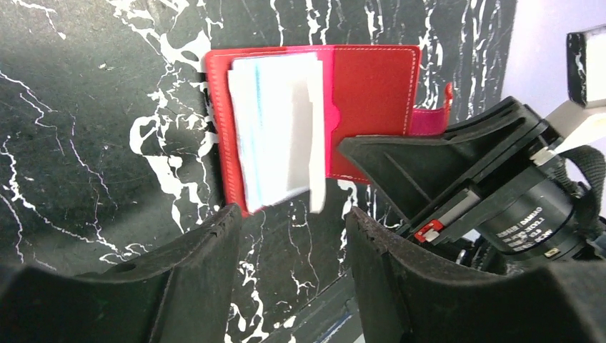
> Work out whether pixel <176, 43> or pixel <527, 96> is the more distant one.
Pixel <527, 96> sits farther back.
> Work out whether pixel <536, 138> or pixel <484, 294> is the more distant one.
Pixel <536, 138> sits farther back.
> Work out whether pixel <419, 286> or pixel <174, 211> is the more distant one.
Pixel <174, 211> sits farther back.
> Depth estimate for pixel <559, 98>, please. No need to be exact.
It's roughly 47cm from the lens.
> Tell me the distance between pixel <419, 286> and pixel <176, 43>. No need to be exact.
Best guess: 16cm.
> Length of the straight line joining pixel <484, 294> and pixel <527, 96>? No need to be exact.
The distance is about 59cm.
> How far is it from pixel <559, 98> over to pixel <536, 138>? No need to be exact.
Approximately 42cm.
